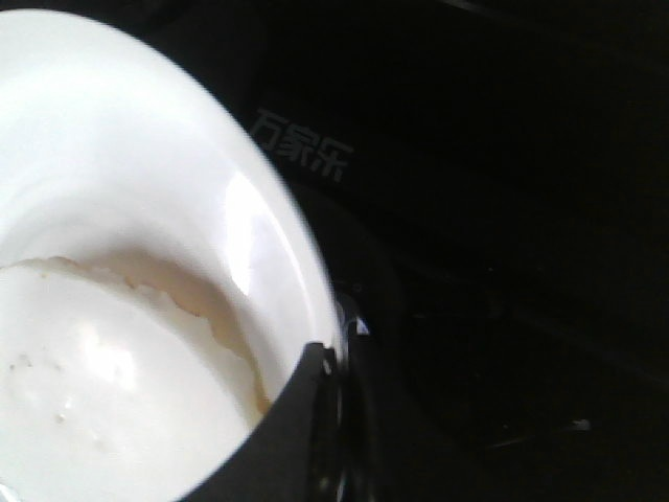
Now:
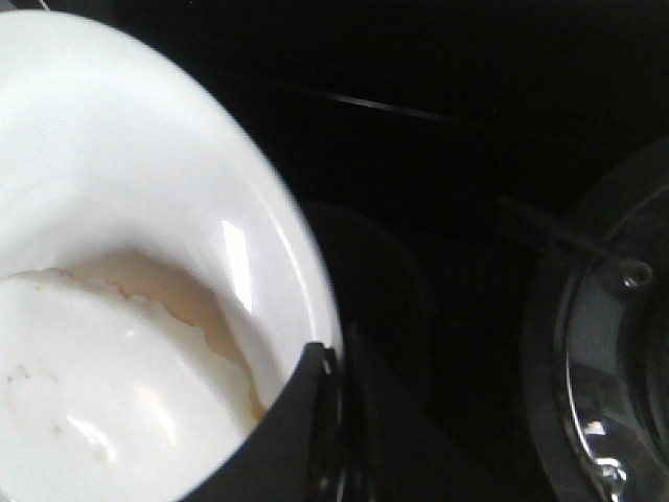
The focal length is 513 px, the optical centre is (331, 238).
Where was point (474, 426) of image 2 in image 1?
[643, 149]
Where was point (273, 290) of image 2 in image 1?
moved
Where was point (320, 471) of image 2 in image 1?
on the gripper
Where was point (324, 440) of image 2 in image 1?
on the gripper
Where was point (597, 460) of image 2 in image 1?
out of view
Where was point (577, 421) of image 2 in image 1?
out of view
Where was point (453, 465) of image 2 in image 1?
on the gripper
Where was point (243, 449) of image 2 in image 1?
on the gripper
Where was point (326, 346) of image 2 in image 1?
on the gripper
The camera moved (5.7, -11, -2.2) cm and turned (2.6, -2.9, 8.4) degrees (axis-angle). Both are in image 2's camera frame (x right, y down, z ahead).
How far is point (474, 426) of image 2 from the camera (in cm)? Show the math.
Match in image 1: (643, 149)
Lens distortion: small
Corrected for the turn = (643, 149) rotated by (-2.6, 2.9, -8.4) degrees = (661, 123)
Disparity in y = 123 - 426 = -303 px
Pixels from centre = 123 - 238 = -115 px
Depth = (focal length * move down - pixels from centre * move ahead) / disparity = (513 * (-11) - (-115) * (-2.2)) / (-303) = (-5643 - 253) / (-303) = -5896 / (-303) = 19.5 cm
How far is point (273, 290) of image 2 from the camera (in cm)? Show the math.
Match in image 1: it moved, so can't triangulate
Estimated depth ≈ 12.5 cm
